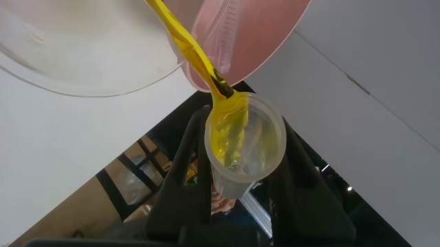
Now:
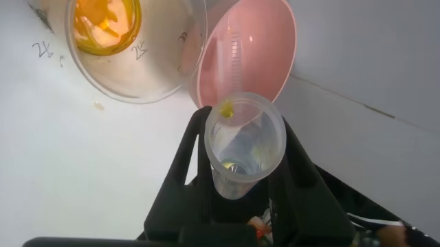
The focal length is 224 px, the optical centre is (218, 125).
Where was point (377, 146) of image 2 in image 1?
[340, 113]
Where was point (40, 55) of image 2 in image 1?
out of view
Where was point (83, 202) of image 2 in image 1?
[18, 155]
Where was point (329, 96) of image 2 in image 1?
[315, 55]
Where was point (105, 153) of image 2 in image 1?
[46, 102]
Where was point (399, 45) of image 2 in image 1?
[419, 27]
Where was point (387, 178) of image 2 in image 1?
[336, 139]
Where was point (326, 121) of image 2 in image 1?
[301, 77]
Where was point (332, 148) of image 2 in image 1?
[296, 103]
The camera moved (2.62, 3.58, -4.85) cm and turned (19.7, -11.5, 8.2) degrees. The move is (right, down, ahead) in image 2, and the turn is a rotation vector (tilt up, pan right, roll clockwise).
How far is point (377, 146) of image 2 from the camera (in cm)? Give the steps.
Match in image 1: (340, 113)
Lens distortion: small
Corrected for the turn = (340, 113) rotated by (-19.7, 11.5, -8.2) degrees = (414, 171)
Disparity in x = 414 − 377 = 37 px
Pixels from centre = 414 − 218 = 196 px
Depth = (focal length × move right − pixels from centre × move ahead) / disparity = (224 × 2.62 − 196 × (-4.85)) / 37 = (586.88 − (-950.6)) / 37 = 1537.48 / 37 = 41.6 cm
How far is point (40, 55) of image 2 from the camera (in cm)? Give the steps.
Match in image 1: out of view, so can't triangulate
Estimated depth ≈ 17.7 cm
